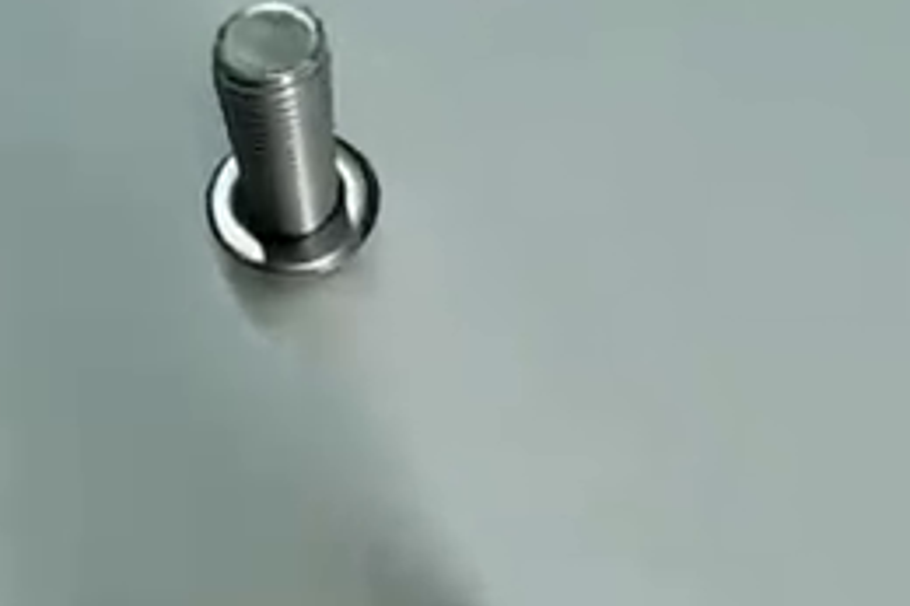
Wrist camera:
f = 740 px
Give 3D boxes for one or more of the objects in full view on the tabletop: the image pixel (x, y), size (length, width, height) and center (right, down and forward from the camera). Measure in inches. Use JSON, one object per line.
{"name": "silver metal bolt", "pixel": [292, 194], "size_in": [1.4, 0.9, 2.7], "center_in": [-1.3, -1.0, 5.4]}

